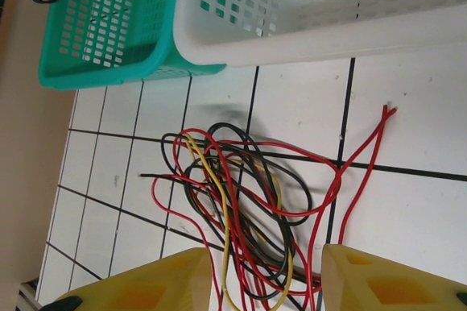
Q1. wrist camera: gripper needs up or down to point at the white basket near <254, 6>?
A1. up

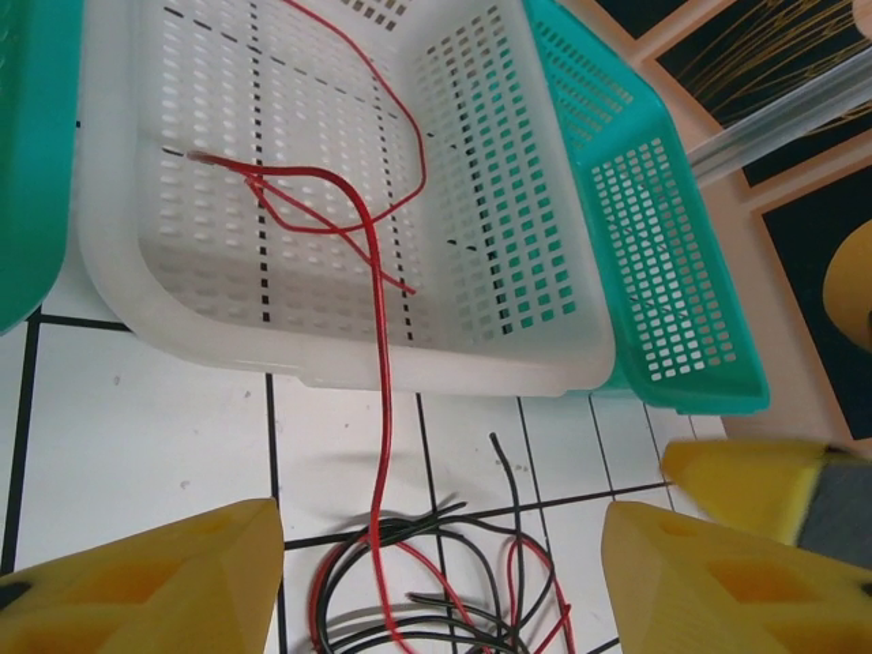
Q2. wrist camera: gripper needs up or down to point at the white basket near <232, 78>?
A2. up

